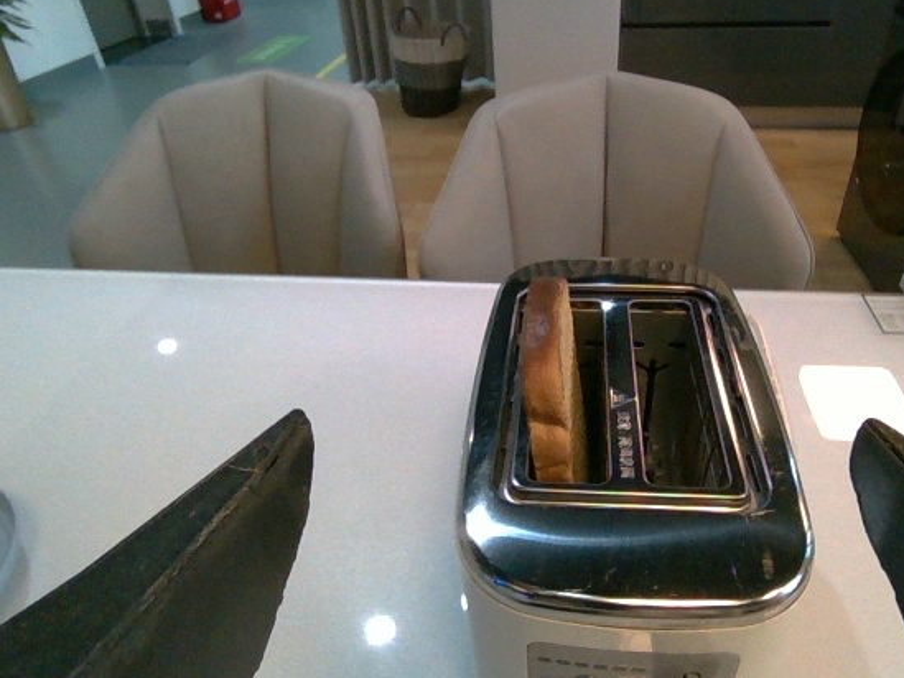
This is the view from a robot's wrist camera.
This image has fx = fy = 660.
| lateral correction for the toaster at (634, 482) | Right |
| gripper line to the toaster at (634, 482), vertical (wrist cam) | Down: 15 cm |
| approach-axis distance from the jaw tips to the toaster at (634, 482) | 13 cm |
| approach-axis distance from the jaw tips to the bread at (547, 384) | 16 cm |
